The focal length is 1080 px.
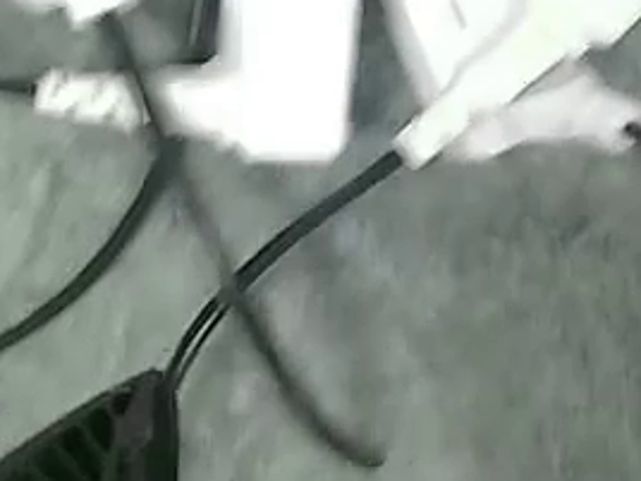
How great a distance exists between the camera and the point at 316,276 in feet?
0.803

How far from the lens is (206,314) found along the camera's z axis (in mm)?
238

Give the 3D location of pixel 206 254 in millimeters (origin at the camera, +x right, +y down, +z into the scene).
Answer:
(-25, 3, 238)

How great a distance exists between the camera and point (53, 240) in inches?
9.11

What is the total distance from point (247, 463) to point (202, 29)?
0.097 meters

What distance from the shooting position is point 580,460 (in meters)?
0.263

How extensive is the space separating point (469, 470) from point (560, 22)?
0.361 ft

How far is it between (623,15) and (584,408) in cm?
9.8

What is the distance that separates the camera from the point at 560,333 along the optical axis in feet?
0.849

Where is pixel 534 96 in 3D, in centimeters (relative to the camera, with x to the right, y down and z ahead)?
(4.0, -2.7, 20.7)

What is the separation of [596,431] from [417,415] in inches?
1.74

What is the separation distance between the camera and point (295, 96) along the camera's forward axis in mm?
212

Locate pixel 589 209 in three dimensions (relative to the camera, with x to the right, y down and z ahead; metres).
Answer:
(0.062, -0.007, 0.257)

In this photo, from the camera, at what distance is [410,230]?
0.249 meters

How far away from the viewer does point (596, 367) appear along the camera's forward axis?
0.261m

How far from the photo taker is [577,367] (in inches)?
10.25

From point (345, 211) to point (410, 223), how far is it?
0.015 m
